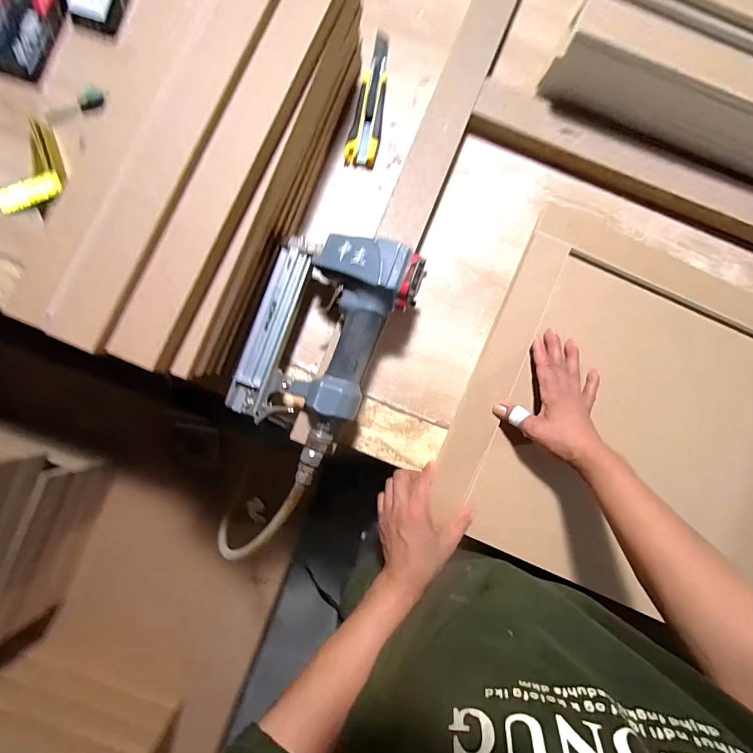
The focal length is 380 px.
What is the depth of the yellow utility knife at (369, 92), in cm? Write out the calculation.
Edges: (387, 35), (355, 167)
True size across the view ~ 17.6 cm
Size in pixels = sqrt((387 - 355)**2 + (167 - 35)**2) = 136 px
Depth = focal length * true size / size in pixels = 380 * 17.6 / 136 = 49.2 cm
